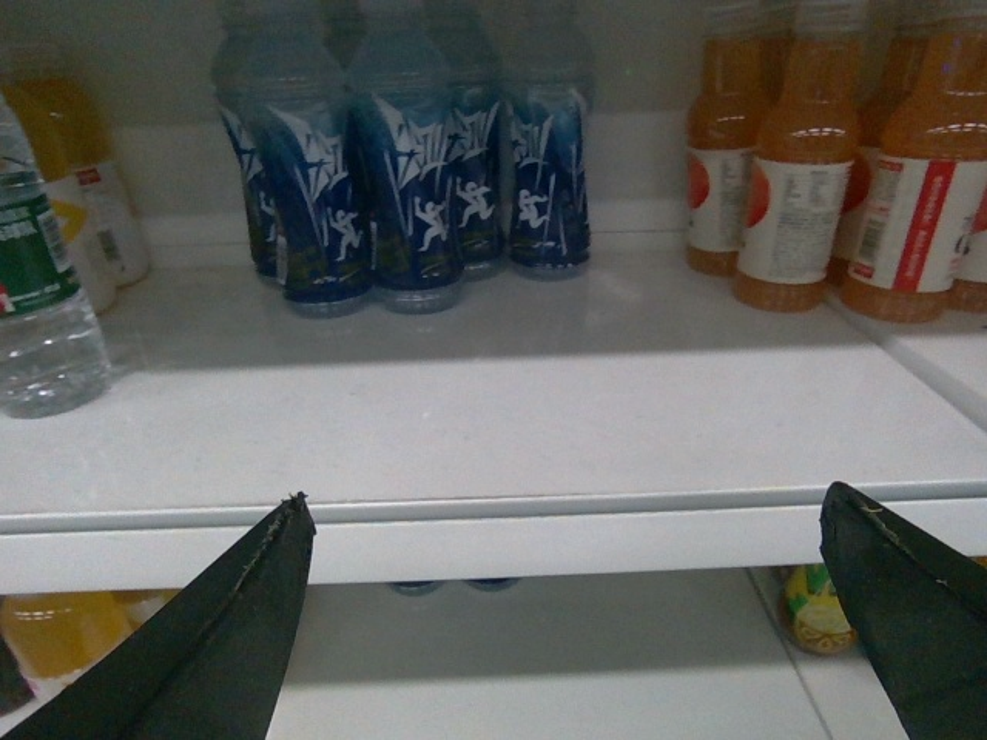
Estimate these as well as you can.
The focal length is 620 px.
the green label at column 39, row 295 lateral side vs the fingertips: Left
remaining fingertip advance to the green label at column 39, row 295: 22.8 cm
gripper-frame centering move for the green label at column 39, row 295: Left: 25.2 cm, down: 5.3 cm
